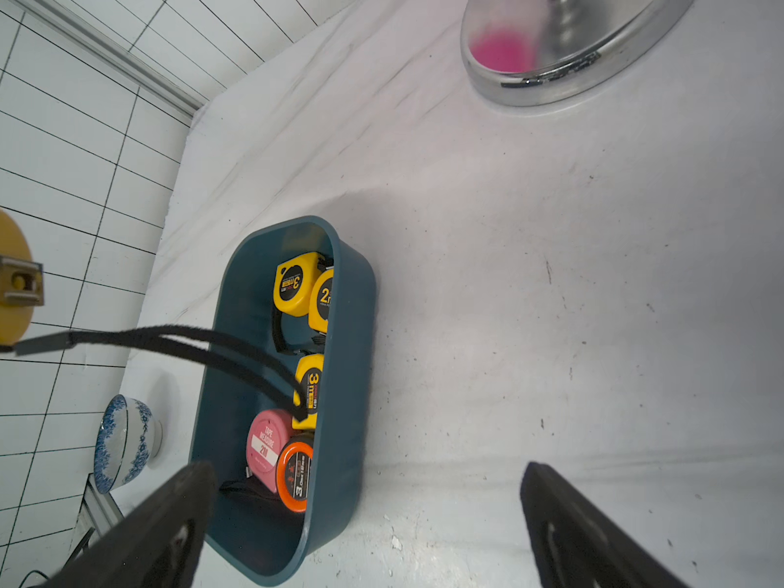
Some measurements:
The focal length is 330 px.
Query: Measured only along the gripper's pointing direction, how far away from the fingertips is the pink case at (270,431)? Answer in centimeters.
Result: That'd be 15.4 cm.
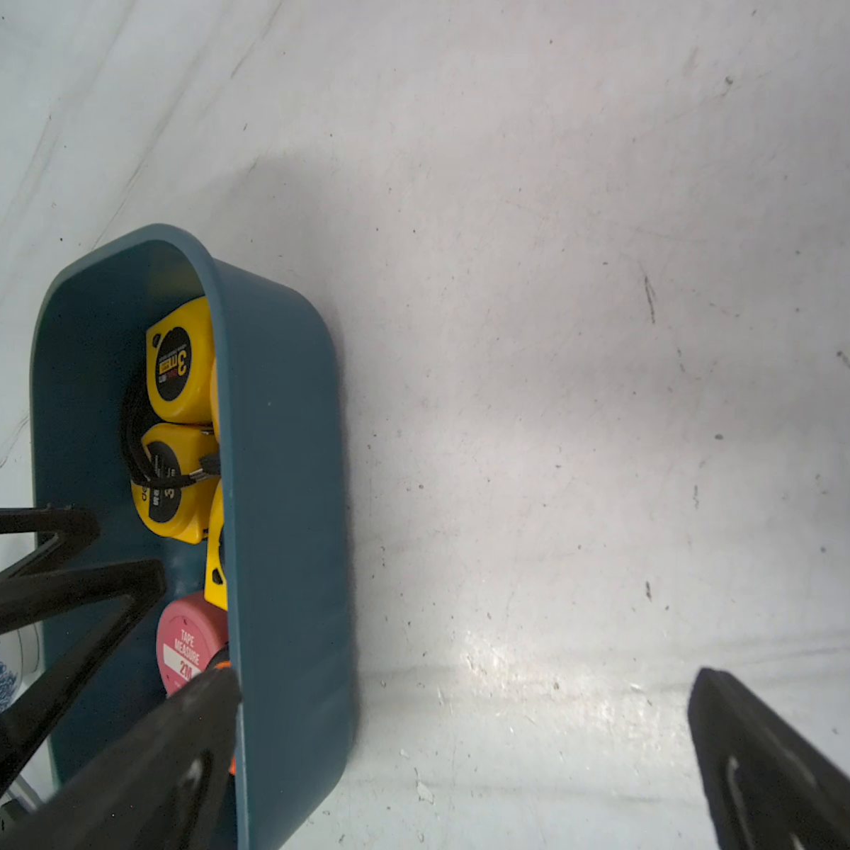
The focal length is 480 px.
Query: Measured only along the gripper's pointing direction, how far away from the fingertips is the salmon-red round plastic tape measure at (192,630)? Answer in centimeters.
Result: That'd be 10.8 cm.
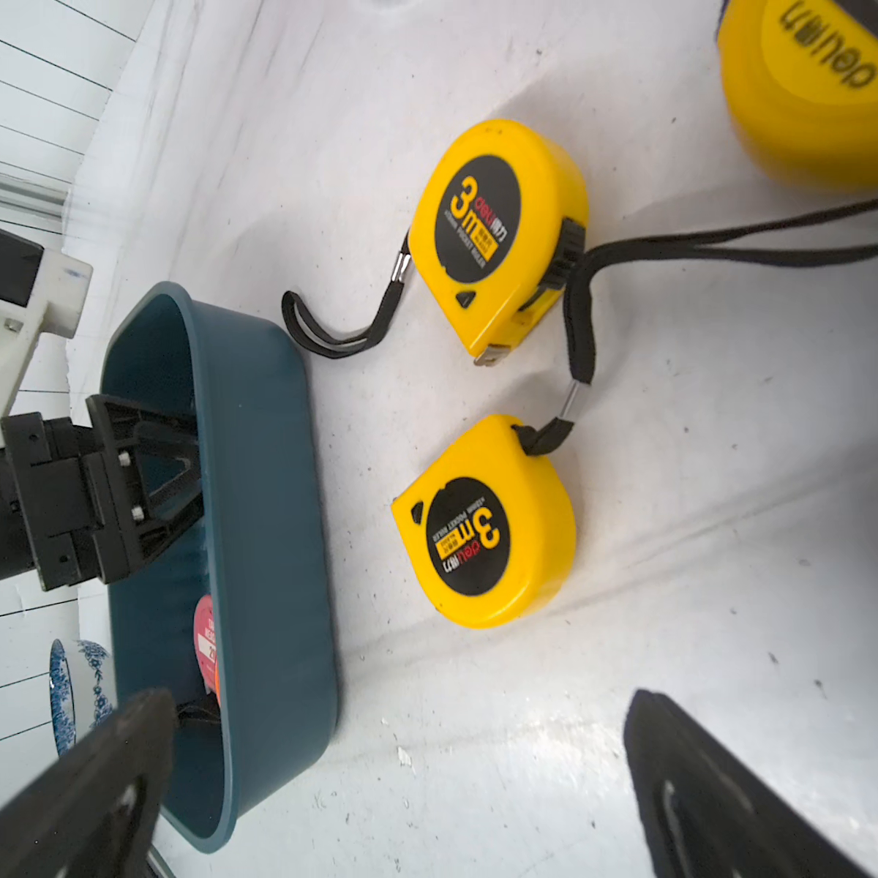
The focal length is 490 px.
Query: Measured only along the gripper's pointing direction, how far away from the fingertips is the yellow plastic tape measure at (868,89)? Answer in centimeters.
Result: That'd be 4.3 cm.
